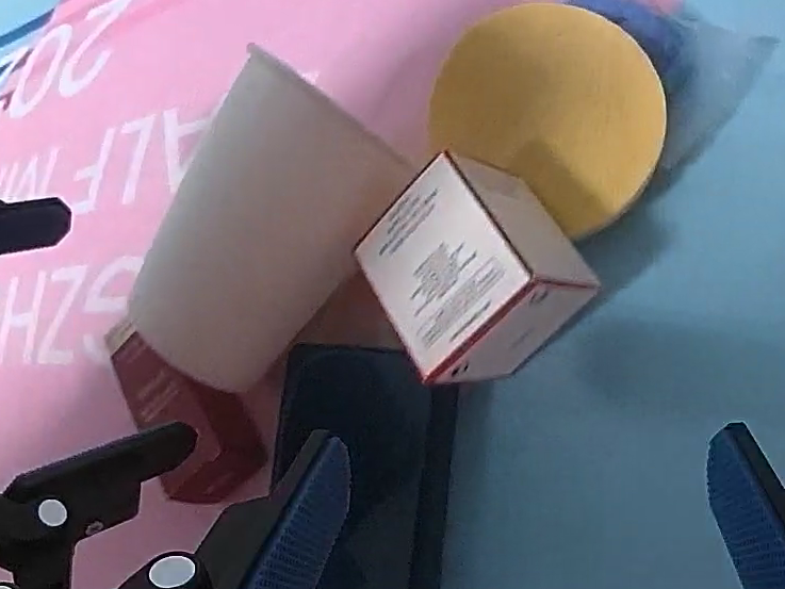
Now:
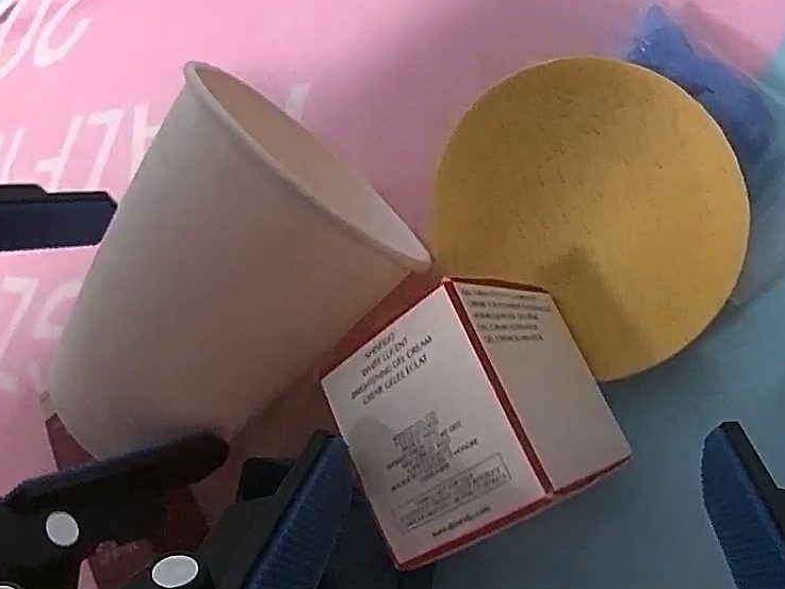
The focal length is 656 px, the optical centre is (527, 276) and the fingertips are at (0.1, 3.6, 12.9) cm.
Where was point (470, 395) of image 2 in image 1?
[469, 222]
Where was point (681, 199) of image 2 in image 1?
[613, 97]
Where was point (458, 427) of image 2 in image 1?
[462, 247]
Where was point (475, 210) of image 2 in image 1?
[460, 130]
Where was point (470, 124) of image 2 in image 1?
[450, 66]
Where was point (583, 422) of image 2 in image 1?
[556, 246]
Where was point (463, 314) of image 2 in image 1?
[459, 170]
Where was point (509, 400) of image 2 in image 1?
[496, 221]
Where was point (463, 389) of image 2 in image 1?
[464, 219]
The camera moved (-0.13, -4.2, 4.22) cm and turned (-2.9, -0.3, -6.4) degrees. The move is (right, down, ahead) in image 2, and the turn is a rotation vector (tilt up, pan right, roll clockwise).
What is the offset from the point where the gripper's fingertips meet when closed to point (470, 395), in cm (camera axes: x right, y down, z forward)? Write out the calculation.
Same point in image 1: (469, 222)
Lens distortion: small
With the camera's turn undone = (469, 222) rotated by (2.9, 0.3, 6.4) degrees = (480, 183)
Disparity in y = 183 - 395 = -212 px
Pixels from centre = 183 - 276 = -93 px
Depth = (focal length * move down - pixels from centre * move ahead) / disparity = (656 * (-4.2) - (-93) * 4.22) / (-212) = (-2755.2 - (-392.46)) / (-212) = -2362.74 / (-212) = 11.1 cm
Right of the camera = (x - centre x) * depth / focal length = (470 - 527) * 11.1 / 656 = -1.0 cm
Down from the camera = (y - centre y) * depth / focal length = (395 - 276) * 11.1 / 656 = 2.0 cm
From the fingertips = (right, down, depth) - fingertips = (-1.0, 2.0, 11.1) - (0.1, 3.6, 12.9) = (-1.1, -1.6, -1.8) cm
If I closed now, would that point be between the fingertips? no
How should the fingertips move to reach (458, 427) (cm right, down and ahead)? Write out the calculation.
Same point in image 1: (462, 247)
Lens distortion: small
With the camera's turn undone = (462, 247) rotated by (2.9, 0.3, 6.4) degrees = (471, 207)
Disparity in y = 207 - 427 = -220 px
Pixels from centre = 207 - 276 = -69 px
Depth = (focal length * move down - pixels from centre * move ahead) / disparity = (656 * (-4.2) - (-69) * 4.22) / (-220) = (-2755.2 - (-291.18)) / (-220) = -2464.02 / (-220) = 11.2 cm
Right of the camera = (x - centre x) * depth / focal length = (458 - 527) * 11.2 / 656 = -1.2 cm
Down from the camera = (y - centre y) * depth / focal length = (427 - 276) * 11.2 / 656 = 2.6 cm
From the fingertips = (right, down, depth) - fingertips = (-1.2, 2.6, 11.2) - (0.1, 3.6, 12.9) = (-1.3, -1.0, -1.7) cm
If I closed now, would that point be between the fingertips? maybe
